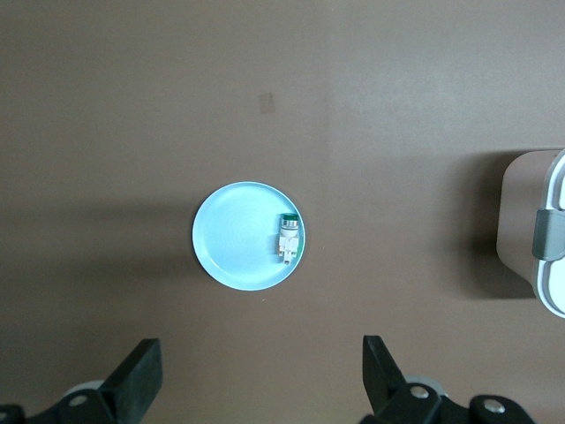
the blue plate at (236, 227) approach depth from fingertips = 41 centimetres
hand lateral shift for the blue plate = left by 7 centimetres
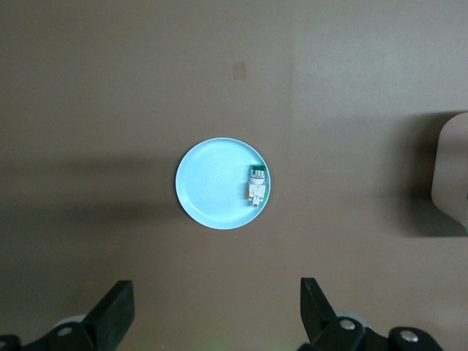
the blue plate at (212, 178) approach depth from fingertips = 41 centimetres
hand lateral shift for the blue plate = left by 4 centimetres
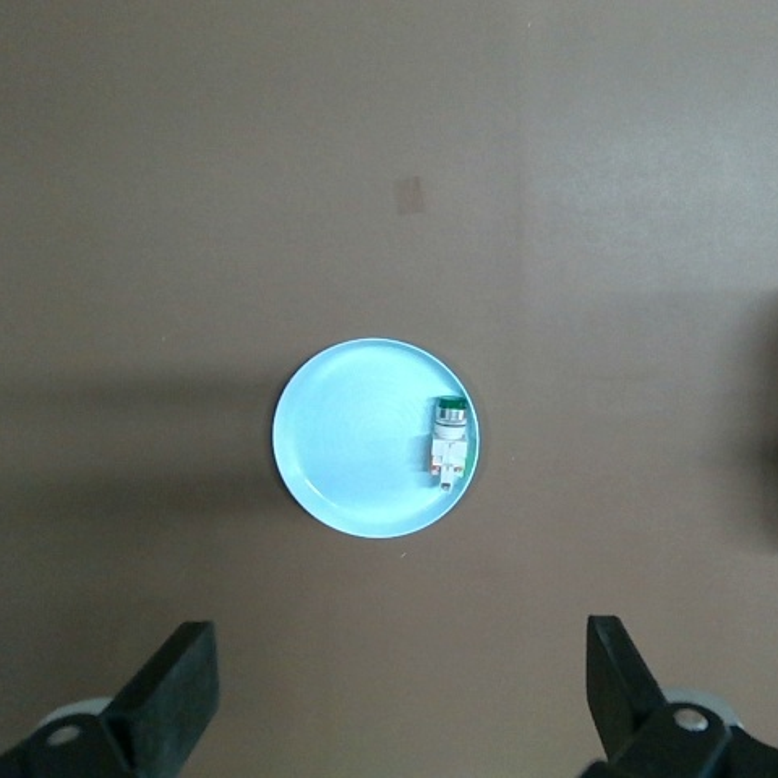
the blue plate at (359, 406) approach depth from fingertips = 41 centimetres
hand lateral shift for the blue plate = left by 7 centimetres
